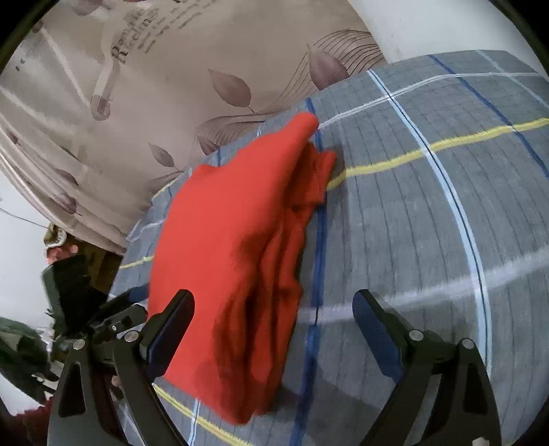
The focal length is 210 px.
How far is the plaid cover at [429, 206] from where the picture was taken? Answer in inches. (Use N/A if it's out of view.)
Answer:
4.4 inches.
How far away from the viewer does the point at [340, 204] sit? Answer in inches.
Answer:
6.3 inches.
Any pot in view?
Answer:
No.
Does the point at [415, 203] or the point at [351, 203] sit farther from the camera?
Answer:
The point at [351, 203].
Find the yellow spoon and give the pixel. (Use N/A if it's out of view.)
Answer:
N/A
